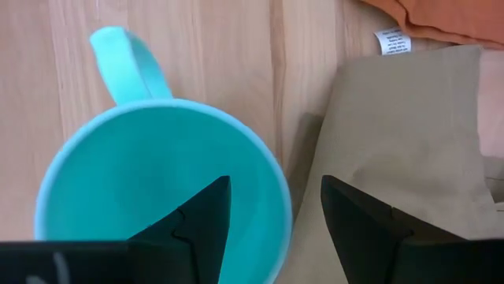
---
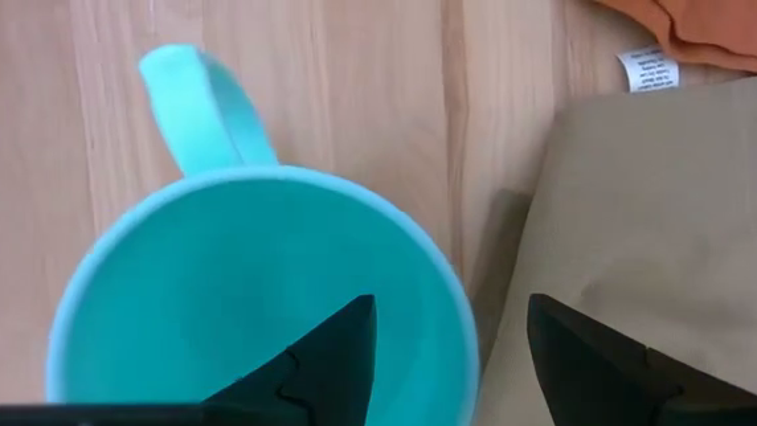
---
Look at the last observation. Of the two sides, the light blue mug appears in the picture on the left.
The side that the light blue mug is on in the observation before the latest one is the left.
